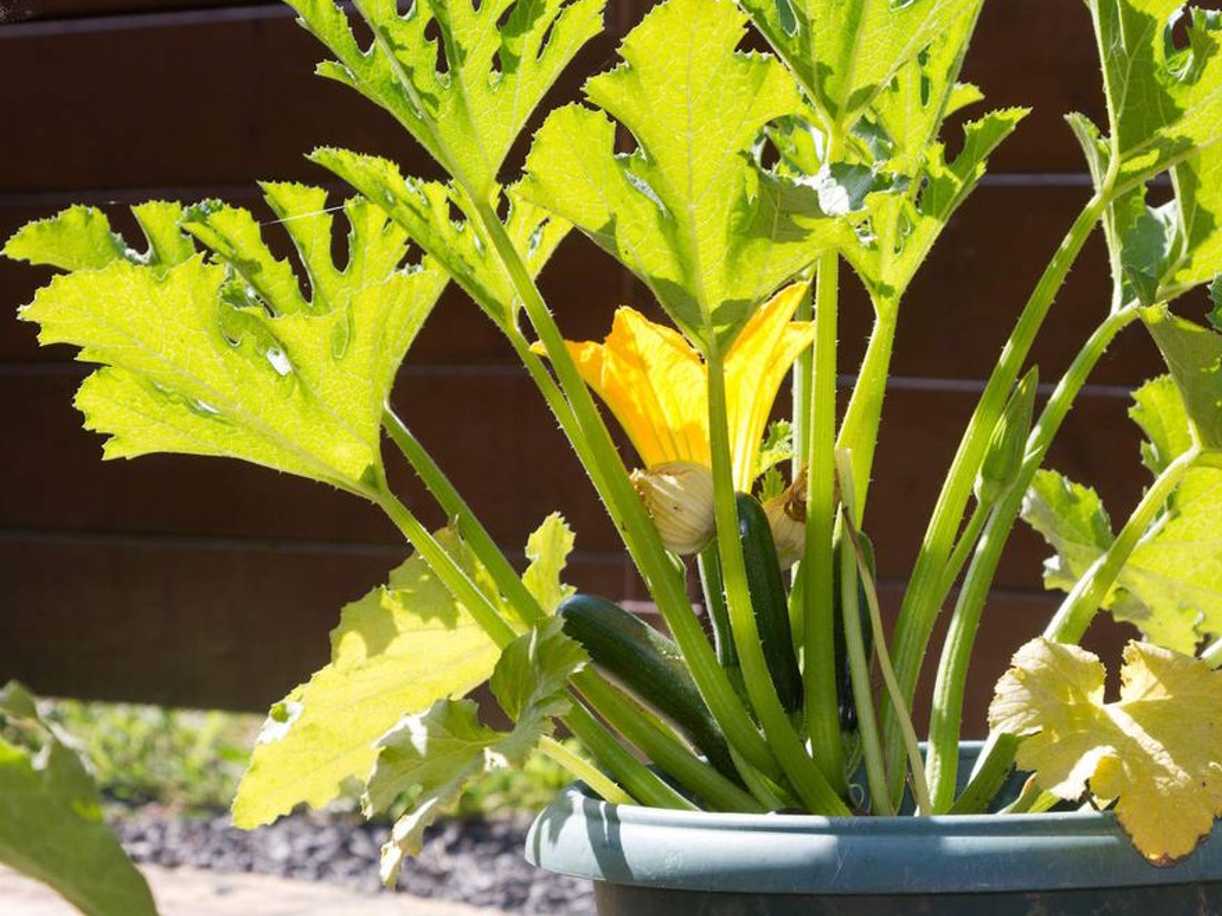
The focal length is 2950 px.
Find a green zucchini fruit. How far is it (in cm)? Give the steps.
Pixel: (761, 601)
Edges: (737, 492), (787, 712)
Size in pixels = sqrt((787 - 737)**2 + (712 - 492)**2) = 226 px
Physical size ~ 11.8 cm
Depth = focal length * physical size / size in pixels = 2950 * 11.8 / 226 = 154.0 cm
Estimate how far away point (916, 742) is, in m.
1.53
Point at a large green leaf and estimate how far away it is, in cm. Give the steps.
Pixel: (237, 332)
Edges: (34, 300), (401, 357)
Size in pixels = sqrt((401 - 34)**2 + (357 - 300)**2) = 371 px
Physical size ~ 18.4 cm
Depth = focal length * physical size / size in pixels = 2950 * 18.4 / 371 = 146.3 cm
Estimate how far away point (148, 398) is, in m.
1.49
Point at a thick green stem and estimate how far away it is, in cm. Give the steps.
Pixel: (630, 517)
Edges: (487, 224), (769, 774)
Size in pixels = sqrt((769 - 487)**2 + (774 - 224)**2) = 618 px
Physical size ~ 31.5 cm
Depth = focal length * physical size / size in pixels = 2950 * 31.5 / 618 = 150.4 cm
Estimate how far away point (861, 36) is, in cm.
143.9
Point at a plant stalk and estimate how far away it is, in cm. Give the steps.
Pixel: (973, 458)
Edges: (902, 692), (1098, 193)
Size in pixels = sqrt((1098 - 902)**2 + (692 - 193)**2) = 536 px
Physical size ~ 28.2 cm
Depth = focal length * physical size / size in pixels = 2950 * 28.2 / 536 = 155.2 cm
